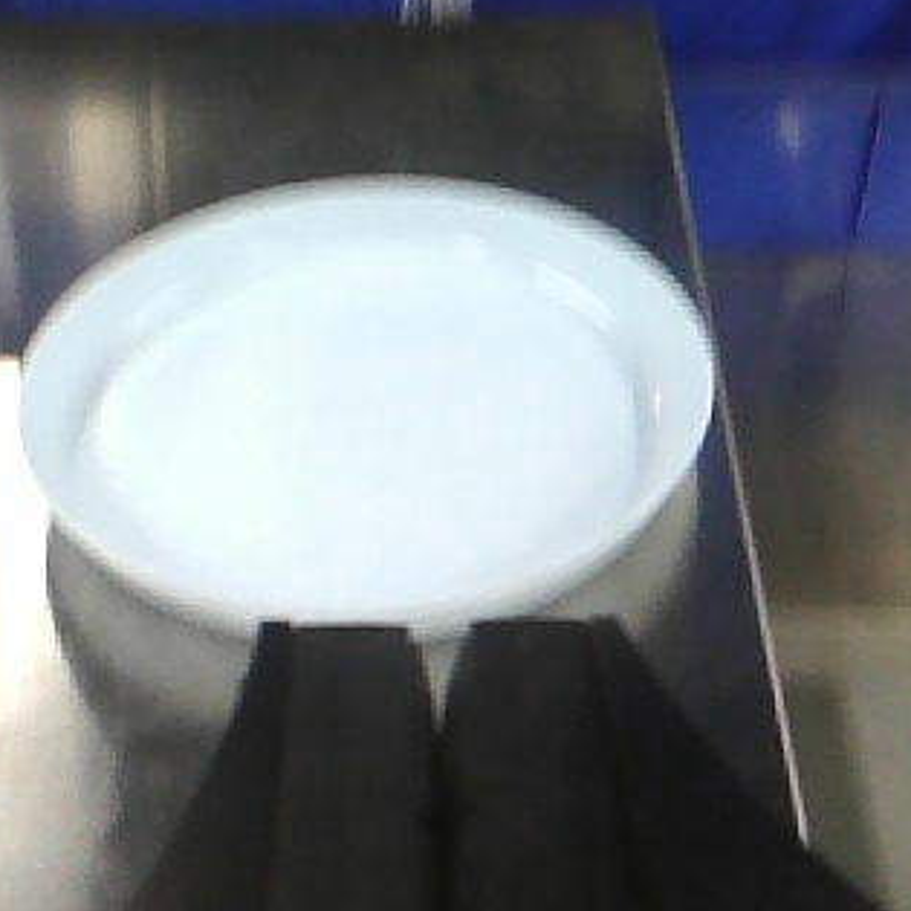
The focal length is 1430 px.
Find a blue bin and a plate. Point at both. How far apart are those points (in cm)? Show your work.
Blue bin: pixel (871, 47), depth ≈ 131.3 cm
Plate: pixel (336, 397), depth ≈ 39.9 cm
Offset in the image plane ≈ 51.0 cm
Depth offset = 131.3 - 39.9 = 91.4 cm
Straight-line distance = sqrt(offset in the image plane^2 + depth offset^2) = sqrt(51.0^2 + 91.4^2) = 104.7 cm
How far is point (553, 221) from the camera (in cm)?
43.4
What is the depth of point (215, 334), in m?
0.424
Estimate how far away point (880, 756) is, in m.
1.212
